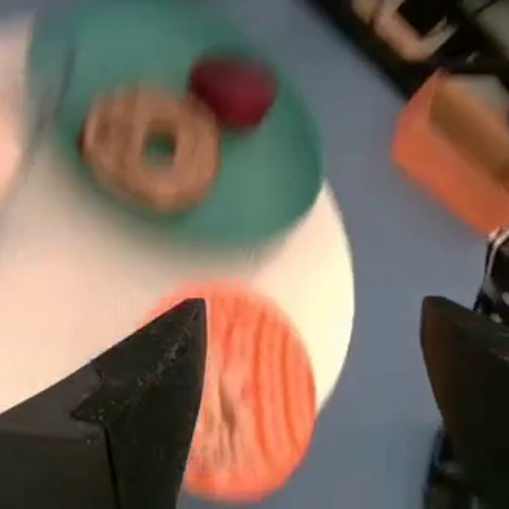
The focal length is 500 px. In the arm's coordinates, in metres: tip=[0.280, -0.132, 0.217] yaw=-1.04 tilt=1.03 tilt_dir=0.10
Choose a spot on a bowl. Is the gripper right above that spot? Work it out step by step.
Bowl: pixel (247, 393)
Going straight down, the gripper lands at: (43, 452)
Offset right in the picture ≈ 0.099 m
Offset up in the picture ≈ 0.036 m
Picture right, in the arm's axes = (cos(yaw), sin(yaw)) = (cos(-1.04), sin(-1.04)) = (0.506, -0.862)
Picture up, in the arm's axes = (-sin(yaw), cos(yaw)) = (0.862, 0.506)
Move = offset right * picture right + offset up * picture up = 0.099 * (0.506, -0.862) + 0.036 * (0.862, 0.506) = (0.081, -0.067) m
New position = tip + move = (0.280, -0.132) + (0.081, -0.067) = (0.361, -0.199) m
Distance to move = sqrt(0.081^2 + (-0.067)^2) = 0.105 m
Lined up (within 0.02 m)? 0.105 >= 0.02, so no
